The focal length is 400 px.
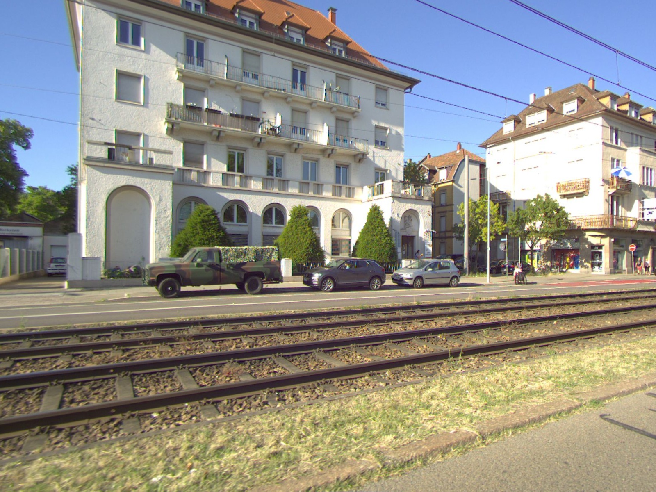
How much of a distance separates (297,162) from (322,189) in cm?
271

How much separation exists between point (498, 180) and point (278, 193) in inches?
1265

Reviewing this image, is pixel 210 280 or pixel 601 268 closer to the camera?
pixel 210 280

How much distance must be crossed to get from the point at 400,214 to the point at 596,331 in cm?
2291

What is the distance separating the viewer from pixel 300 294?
1587 centimetres

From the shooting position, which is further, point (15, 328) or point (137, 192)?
point (137, 192)

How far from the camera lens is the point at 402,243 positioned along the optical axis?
99.9 ft

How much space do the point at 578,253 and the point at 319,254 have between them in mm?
30599

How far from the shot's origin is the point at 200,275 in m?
16.6

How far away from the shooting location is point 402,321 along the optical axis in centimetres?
894

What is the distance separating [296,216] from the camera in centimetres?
2501

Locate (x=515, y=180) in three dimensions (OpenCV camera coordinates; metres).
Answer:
(21.98, -7.41, 45.93)

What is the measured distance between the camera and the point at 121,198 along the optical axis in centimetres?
2188

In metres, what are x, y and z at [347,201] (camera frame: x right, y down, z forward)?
(1.59, -3.41, 31.93)

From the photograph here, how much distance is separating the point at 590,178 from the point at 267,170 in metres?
32.0

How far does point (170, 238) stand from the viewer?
21.8 meters

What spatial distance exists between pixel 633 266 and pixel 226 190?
41083mm

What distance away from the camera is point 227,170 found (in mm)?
27747

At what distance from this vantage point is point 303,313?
383 inches

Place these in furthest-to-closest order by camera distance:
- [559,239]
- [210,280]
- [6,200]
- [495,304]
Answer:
[6,200] > [559,239] > [210,280] > [495,304]

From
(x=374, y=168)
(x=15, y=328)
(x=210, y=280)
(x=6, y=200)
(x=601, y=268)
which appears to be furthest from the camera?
(x=6, y=200)

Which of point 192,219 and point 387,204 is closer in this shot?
point 192,219

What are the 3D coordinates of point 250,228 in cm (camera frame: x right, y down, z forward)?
(-531, -119, 2829)
